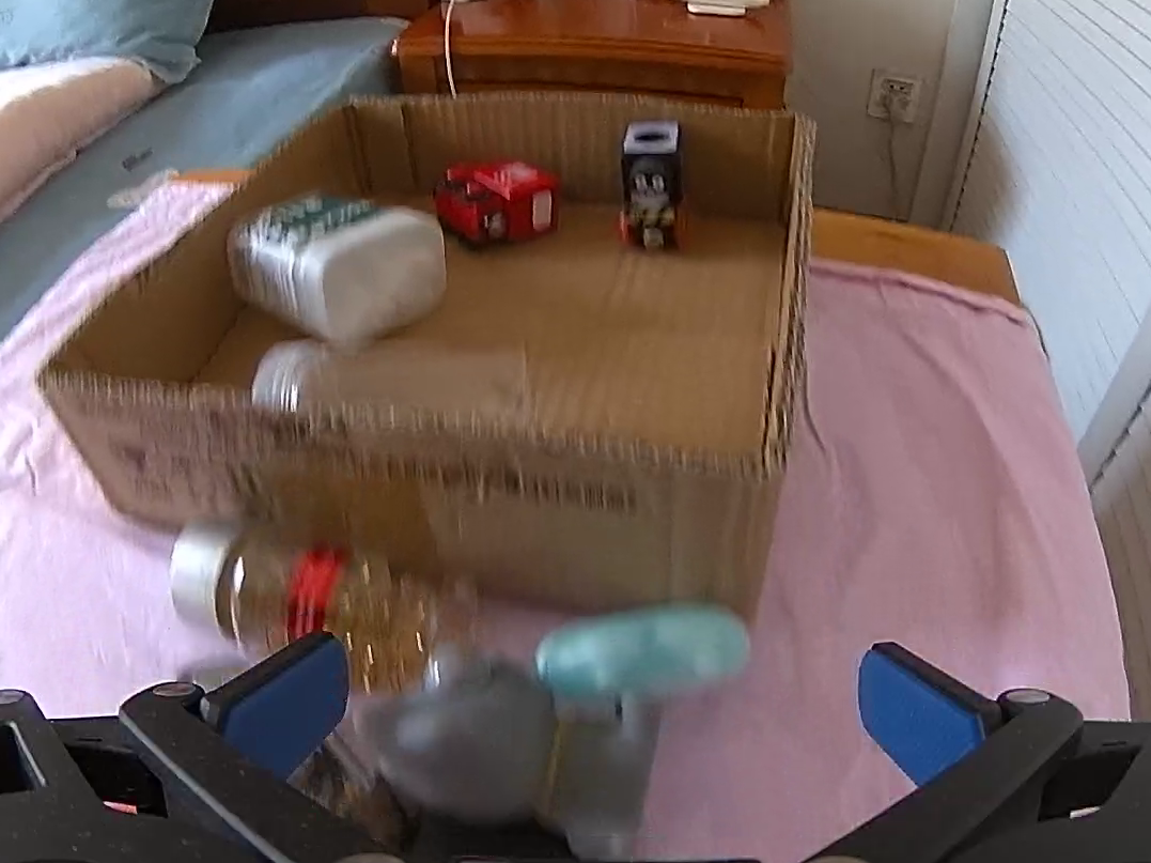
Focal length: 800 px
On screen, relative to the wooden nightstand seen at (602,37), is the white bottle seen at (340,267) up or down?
Down

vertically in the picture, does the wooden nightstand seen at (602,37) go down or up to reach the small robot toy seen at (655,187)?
Down

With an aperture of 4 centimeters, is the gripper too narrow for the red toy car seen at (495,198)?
Yes

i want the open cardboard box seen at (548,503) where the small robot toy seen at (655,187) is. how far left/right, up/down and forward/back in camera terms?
Right: 4 centimeters, up: 13 centimeters and forward: 14 centimeters

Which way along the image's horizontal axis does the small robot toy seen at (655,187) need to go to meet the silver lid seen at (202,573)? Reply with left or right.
Left

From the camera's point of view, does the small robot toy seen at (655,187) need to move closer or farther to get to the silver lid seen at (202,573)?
Closer

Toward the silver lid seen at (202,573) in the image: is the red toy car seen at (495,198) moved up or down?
Down

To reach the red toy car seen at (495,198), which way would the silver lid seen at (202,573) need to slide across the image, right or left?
Right

